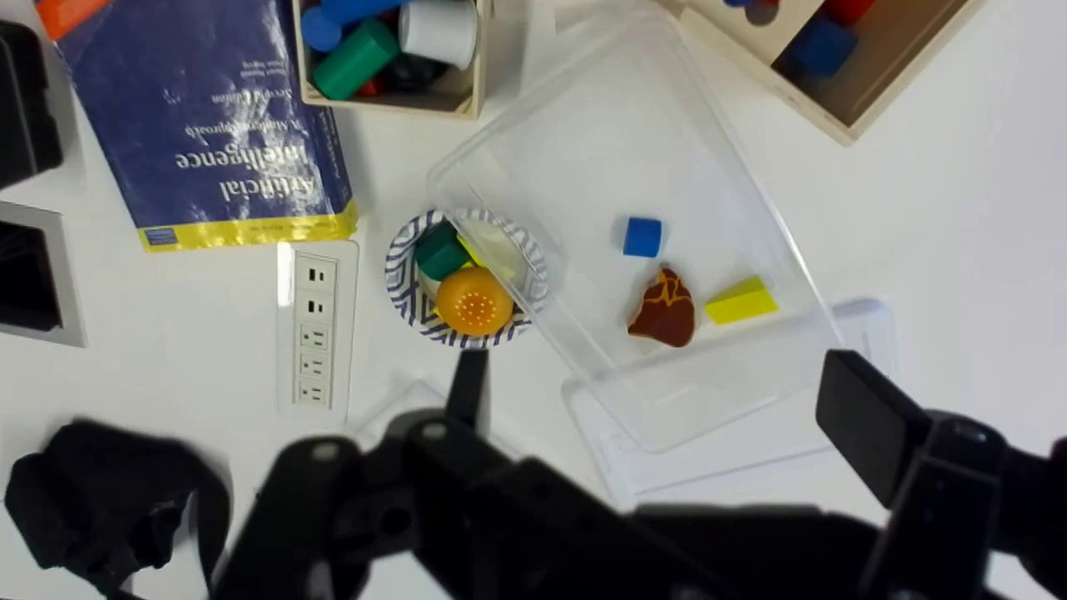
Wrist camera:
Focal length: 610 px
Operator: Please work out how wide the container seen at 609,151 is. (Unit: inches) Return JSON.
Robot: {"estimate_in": 9.4}
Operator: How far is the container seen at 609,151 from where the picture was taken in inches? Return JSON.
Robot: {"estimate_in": 20.8}
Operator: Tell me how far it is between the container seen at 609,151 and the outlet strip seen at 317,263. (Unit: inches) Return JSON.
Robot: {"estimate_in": 11.8}
